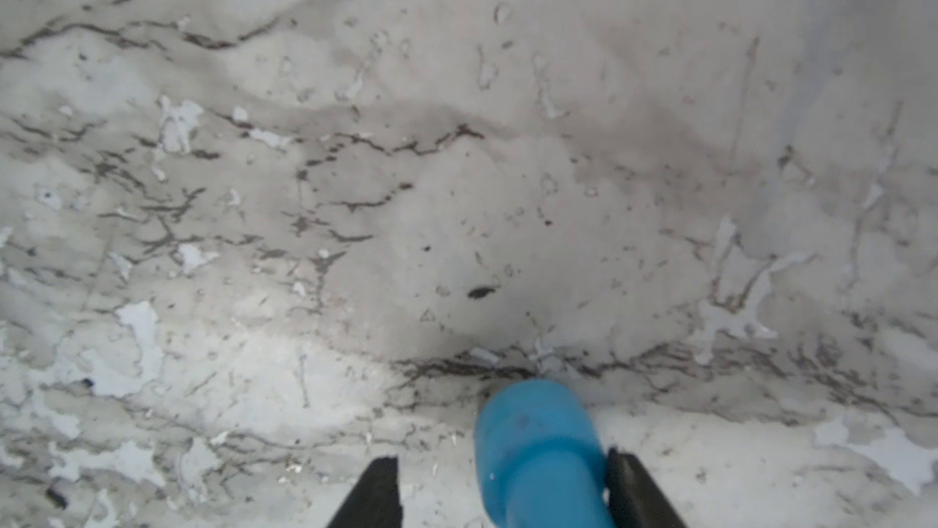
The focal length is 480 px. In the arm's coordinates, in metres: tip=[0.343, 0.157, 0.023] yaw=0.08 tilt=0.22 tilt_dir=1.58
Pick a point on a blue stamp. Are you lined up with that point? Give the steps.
Blue stamp: pixel (543, 480)
Spot straight below the gripper: (492, 489)
Error right in the image ≈ 0.008 m
Error up in the image ≈ 0.011 m
Image right, in the arm's axes = (cos(yaw), sin(yaw)) = (cos(0.08), sin(0.08)) = (0.997, 0.080)
Image up, in the arm's axes = (-sin(yaw), cos(yaw)) = (-0.080, 0.997)
Move = error right · image right + error up · image up = 0.008 · (0.997, 0.080) + 0.011 · (-0.080, 0.997) = (0.007, 0.012) m
New position = tip + move = (0.343, 0.157) + (0.007, 0.012) = (0.350, 0.169) m
Distance to move = √(0.007² + 0.012²) = 0.014 m
Lined up (within 0.02 m)? 0.014 < 0.02, so yes
